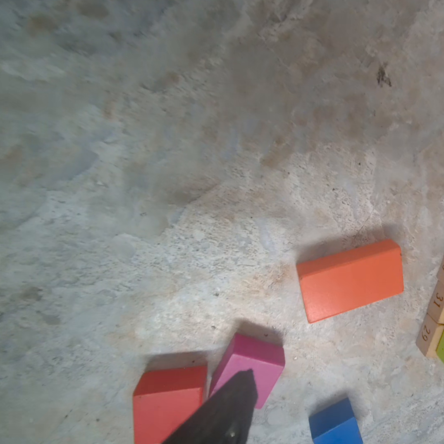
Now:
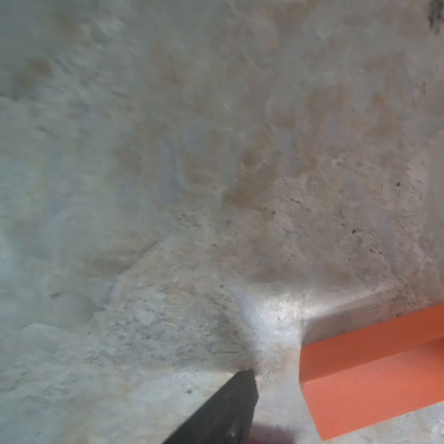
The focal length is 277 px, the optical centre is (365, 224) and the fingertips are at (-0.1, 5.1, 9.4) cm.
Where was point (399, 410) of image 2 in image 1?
[356, 301]
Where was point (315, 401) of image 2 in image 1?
[308, 292]
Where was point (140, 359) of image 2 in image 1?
[188, 266]
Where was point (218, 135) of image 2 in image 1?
[263, 124]
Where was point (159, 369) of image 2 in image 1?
[200, 275]
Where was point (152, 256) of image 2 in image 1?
[212, 193]
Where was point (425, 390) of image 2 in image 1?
[372, 288]
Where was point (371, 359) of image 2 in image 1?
[344, 264]
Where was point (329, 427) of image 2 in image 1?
[316, 312]
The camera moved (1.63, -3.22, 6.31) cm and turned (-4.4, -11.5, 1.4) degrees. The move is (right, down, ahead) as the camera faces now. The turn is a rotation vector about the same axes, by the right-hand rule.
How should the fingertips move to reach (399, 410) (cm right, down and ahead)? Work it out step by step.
In image 1: (356, 301)
Lens distortion: small
Without the rotation = (356, 301) rotated by (4.4, 11.5, -1.4) degrees = (413, 279)
Shift in y = 279 - 410 = -131 px
Pixels from centre = 279 - 224 = 55 px
Depth = (focal length * move down - pixels from centre * move ahead) / shift = (277 * (-3.22) - 55 * 6.31) / (-131) = (-891.94 - 347.05) / (-131) = -1238.99 / (-131) = 9.5 cm
Right of the camera: about 1.2 cm
Down from the camera: about 5.9 cm
Offset = (right, down, depth) - fingertips = (1.2, 5.9, 9.5) - (-0.1, 5.1, 9.4) = (1.3, 0.8, 0.1) cm
Between the fingers? yes
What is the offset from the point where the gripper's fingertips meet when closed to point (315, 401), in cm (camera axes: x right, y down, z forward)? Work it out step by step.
In image 1: (308, 292)
Lens distortion: small
Without the rotation = (308, 292) rotated by (4.4, 11.5, -1.4) degrees = (366, 269)
Shift in y = 269 - 401 = -132 px
Pixels from centre = 269 - 224 = 45 px
Depth = (focal length * move down - pixels from centre * move ahead) / shift = (277 * (-3.22) - 45 * 6.31) / (-132) = (-891.94 - 283.95) / (-132) = -1175.89 / (-132) = 8.9 cm
Right of the camera: about -1.6 cm
Down from the camera: about 5.3 cm
Offset = (right, down, depth) - fingertips = (-1.6, 5.3, 8.9) - (-0.1, 5.1, 9.4) = (-1.5, 0.2, -0.5) cm
Between the fingers? yes
